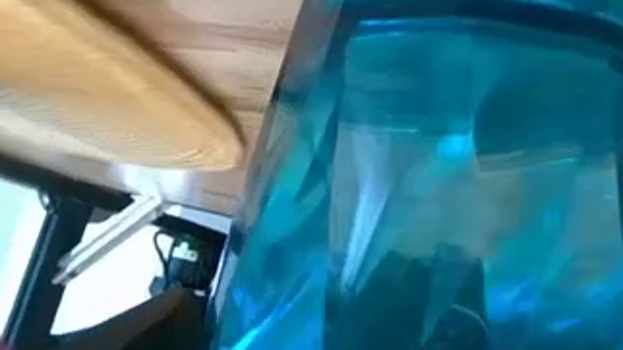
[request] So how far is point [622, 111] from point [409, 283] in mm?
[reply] 34 millimeters
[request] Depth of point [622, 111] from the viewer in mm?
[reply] 75 millimeters
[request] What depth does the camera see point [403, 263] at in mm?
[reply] 75 millimeters
